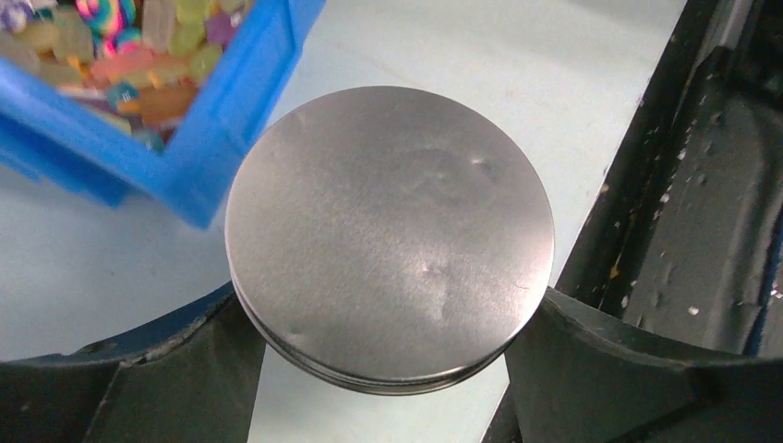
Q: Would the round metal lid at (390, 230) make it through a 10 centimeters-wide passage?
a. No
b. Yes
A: b.
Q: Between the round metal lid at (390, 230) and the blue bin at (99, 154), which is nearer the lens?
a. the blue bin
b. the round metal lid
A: b.
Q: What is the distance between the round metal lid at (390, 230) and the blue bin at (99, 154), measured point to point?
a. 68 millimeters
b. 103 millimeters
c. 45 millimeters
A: b.
